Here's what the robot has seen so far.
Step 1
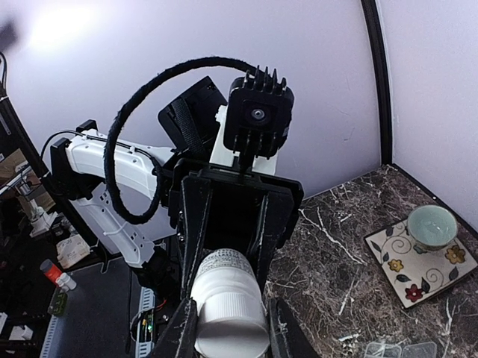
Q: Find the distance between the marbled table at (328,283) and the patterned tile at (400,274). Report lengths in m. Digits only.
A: 0.155
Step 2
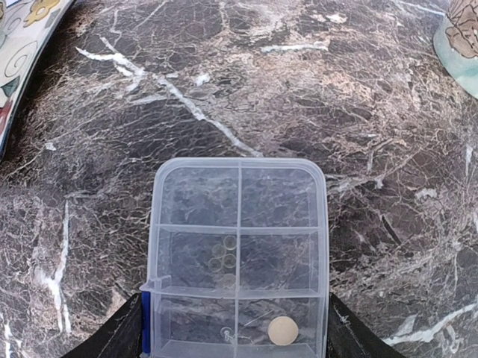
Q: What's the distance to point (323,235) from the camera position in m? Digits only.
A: 0.094
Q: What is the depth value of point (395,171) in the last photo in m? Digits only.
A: 0.112
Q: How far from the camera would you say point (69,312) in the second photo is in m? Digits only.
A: 0.099
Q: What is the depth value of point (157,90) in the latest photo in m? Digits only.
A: 0.133
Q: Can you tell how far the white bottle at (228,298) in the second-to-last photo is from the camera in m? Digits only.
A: 0.085
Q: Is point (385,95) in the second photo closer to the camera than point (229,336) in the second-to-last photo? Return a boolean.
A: False
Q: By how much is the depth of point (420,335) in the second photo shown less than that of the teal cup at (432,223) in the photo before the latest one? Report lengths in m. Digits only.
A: 0.355
